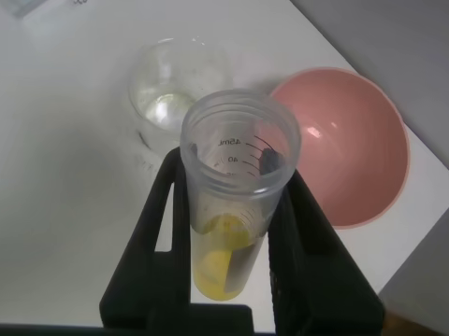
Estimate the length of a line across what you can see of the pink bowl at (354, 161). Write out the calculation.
Real size ≈ 14.6 cm
Edges: (323, 68), (375, 218)
Size in the image = sqrt((375 - 323)^2 + (218 - 68)^2) = 159 px
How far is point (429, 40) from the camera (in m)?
0.282
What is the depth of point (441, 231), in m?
0.392
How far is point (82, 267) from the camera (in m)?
0.298
